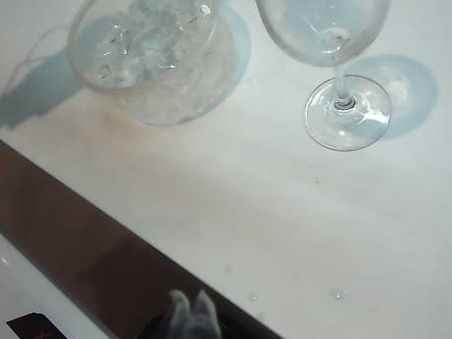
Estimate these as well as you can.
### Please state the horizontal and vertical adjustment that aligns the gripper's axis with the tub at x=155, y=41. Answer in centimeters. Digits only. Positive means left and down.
(7.8, 7.5)

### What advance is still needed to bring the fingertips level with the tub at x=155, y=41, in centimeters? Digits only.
36.9

